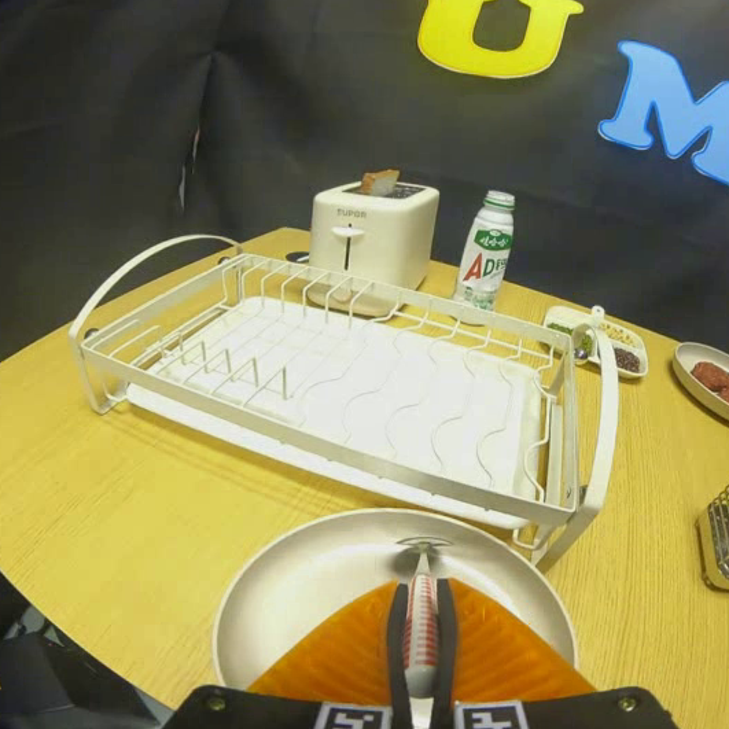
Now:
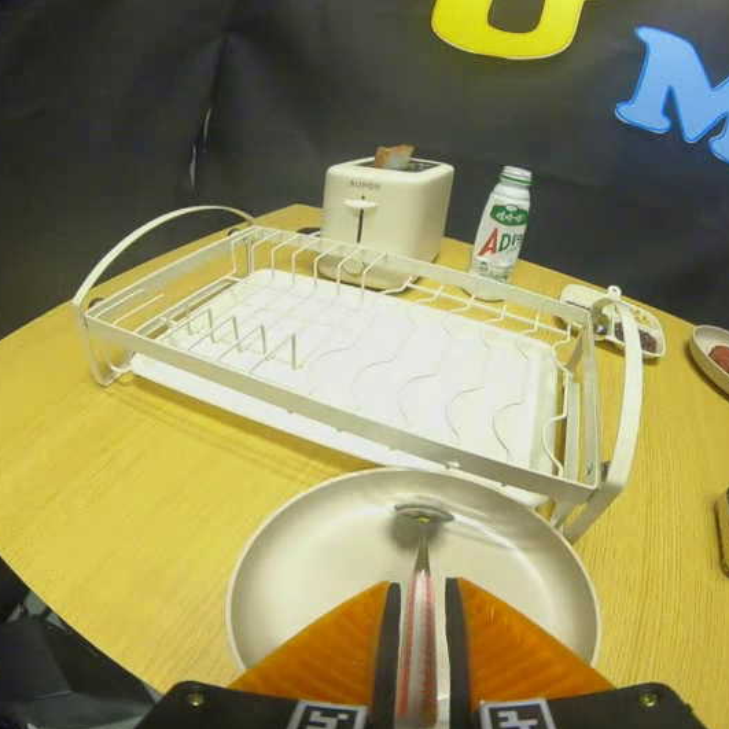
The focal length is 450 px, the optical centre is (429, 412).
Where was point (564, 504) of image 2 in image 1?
[545, 526]
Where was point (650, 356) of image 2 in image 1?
[632, 376]
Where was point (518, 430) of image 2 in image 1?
[500, 456]
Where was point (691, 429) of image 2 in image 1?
[673, 446]
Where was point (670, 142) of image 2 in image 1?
[653, 158]
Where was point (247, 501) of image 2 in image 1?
[243, 527]
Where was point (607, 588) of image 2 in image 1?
[590, 604]
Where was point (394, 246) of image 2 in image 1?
[381, 272]
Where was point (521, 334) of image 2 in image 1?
[505, 359]
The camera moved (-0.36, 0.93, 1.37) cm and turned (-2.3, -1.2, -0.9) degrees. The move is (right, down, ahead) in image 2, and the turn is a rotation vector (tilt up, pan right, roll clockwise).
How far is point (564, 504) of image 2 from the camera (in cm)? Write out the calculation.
Match in image 1: (545, 526)
Lens distortion: too large to triangulate
Depth by eye ≈ 23.8 cm
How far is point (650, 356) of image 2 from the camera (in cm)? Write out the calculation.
Match in image 1: (632, 376)
Lens distortion: too large to triangulate
Depth by eye ≈ 51.6 cm
